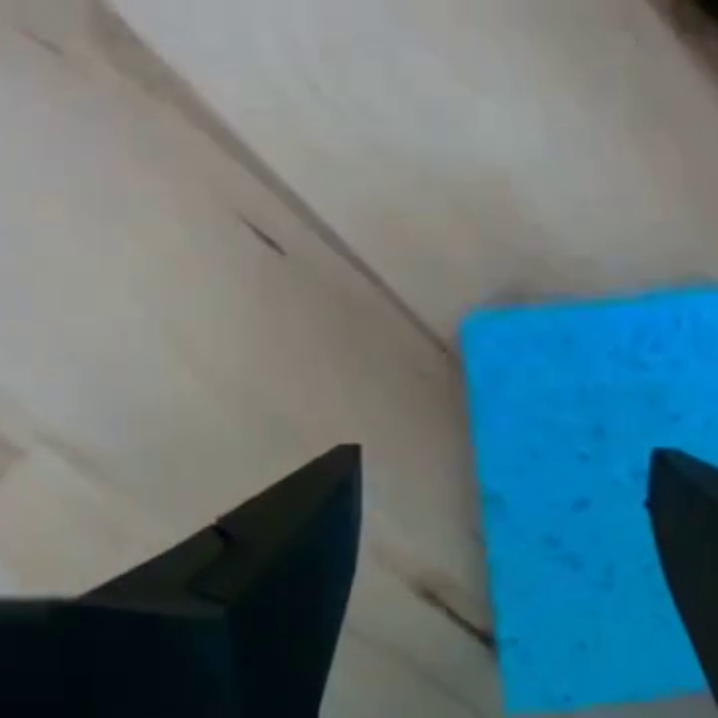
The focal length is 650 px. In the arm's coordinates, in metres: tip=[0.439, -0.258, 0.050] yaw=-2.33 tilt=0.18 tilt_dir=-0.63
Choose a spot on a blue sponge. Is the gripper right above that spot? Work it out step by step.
Blue sponge: at (609, 479)
Going straight down, the gripper lands at: (498, 409)
Offset right in the picture ~ 0.026 m
Offset up in the picture ~ -0.017 m
Picture right, in the arm's axes = (cos(yaw), sin(yaw)) = (cos(-2.33), sin(-2.33)) = (-0.688, -0.725)
Picture up, in the arm's axes = (-sin(yaw), cos(yaw)) = (0.725, -0.688)
Move = offset right * picture right + offset up * picture up = 0.026 * (-0.688, -0.725) + (-0.017) * (0.725, -0.688) = (-0.030, -0.007) m
New position = tip + move = (0.439, -0.258) + (-0.030, -0.007) = (0.409, -0.265) m
Distance to move = sqrt((-0.030)**2 + (-0.007)**2) = 0.031 m
Lined up (within 0.02 m)? 0.031 >= 0.02, so no
